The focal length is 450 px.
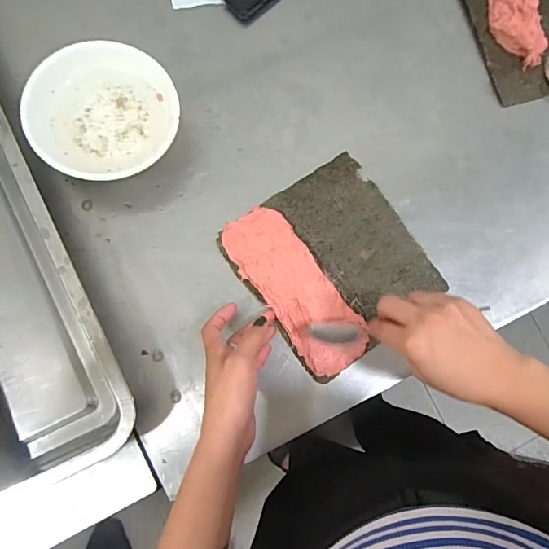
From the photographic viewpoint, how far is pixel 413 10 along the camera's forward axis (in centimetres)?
55.5

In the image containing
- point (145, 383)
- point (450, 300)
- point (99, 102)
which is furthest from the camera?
point (99, 102)

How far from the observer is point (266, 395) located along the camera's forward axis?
46.9 cm

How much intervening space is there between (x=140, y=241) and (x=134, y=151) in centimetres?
9.5

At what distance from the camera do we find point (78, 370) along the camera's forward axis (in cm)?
47.2

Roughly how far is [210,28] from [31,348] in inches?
15.81

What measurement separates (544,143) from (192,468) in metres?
0.529

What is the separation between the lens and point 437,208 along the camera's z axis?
0.514m

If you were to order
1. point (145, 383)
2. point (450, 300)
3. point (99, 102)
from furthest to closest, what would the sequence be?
1. point (99, 102)
2. point (145, 383)
3. point (450, 300)

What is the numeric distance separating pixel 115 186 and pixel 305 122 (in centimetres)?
22.0

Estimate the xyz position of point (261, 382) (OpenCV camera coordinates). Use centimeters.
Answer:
(-1.1, 11.5, 47.2)

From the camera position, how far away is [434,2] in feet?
1.835

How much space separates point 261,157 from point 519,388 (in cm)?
35.7

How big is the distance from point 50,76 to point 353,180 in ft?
1.062

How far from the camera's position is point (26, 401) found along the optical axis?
0.469 metres

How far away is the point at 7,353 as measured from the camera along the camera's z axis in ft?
1.580

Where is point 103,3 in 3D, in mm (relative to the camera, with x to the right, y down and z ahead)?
(-189, -304, 566)

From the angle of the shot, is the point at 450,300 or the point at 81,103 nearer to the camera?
the point at 450,300

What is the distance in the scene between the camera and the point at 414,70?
540 millimetres

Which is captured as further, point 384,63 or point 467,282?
point 384,63

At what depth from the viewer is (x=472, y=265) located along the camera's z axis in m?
0.494

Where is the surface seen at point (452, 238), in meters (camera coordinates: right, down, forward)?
(0.207, -0.040, 0.504)
